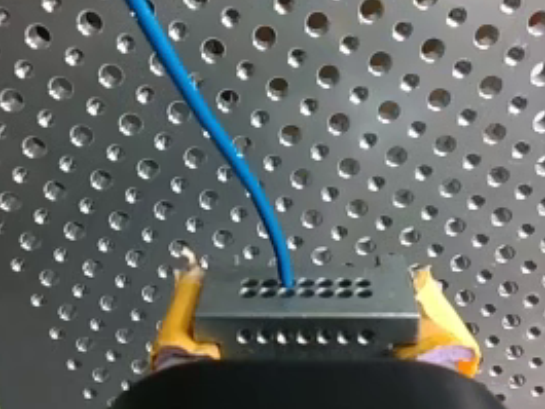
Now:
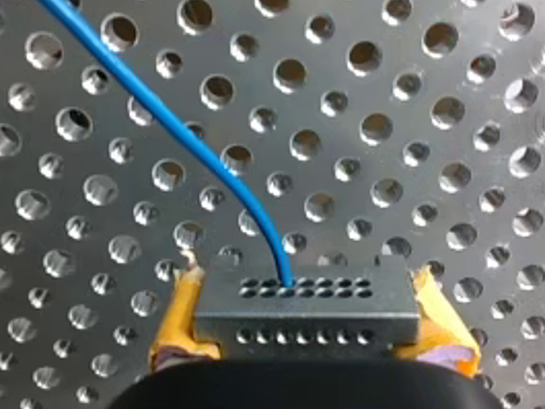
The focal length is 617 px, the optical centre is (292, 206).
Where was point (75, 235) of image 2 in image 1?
[268, 168]
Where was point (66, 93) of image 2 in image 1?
[275, 66]
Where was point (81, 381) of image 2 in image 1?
hidden
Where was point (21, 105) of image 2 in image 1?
[243, 75]
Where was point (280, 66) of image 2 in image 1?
[423, 43]
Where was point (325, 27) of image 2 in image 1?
[457, 15]
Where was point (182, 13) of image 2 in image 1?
[359, 7]
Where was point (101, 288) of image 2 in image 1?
[281, 208]
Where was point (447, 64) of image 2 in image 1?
[543, 39]
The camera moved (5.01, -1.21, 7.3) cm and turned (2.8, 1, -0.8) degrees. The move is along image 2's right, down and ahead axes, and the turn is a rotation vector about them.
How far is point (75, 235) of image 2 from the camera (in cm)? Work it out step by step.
Same point in image 1: (268, 168)
Lens distortion: small
Corrected for the turn = (268, 168) rotated by (-2.8, -1, 0.8) degrees = (258, 198)
Parallax in x = 258 - 75 = 183 px
Pixels from centre = 258 - 292 = -34 px
Depth = (focal length * move right - pixels from centre * move ahead) / parallax = (617 * 5.01 - (-34) * 7.3) / 183 = (3091.17 - (-248.2)) / 183 = 3339.37 / 183 = 18.2 cm
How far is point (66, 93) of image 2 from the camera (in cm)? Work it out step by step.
Same point in image 1: (275, 66)
Lens distortion: small
Corrected for the turn = (275, 66) rotated by (-2.8, -1, 0.8) degrees = (266, 97)
Parallax in x = 266 - 66 = 200 px
Pixels from centre = 266 - 292 = -26 px
Depth = (focal length * move right - pixels from centre * move ahead) / parallax = (617 * 5.01 - (-26) * 7.3) / 200 = (3091.17 - (-189.8)) / 200 = 3280.97 / 200 = 16.4 cm
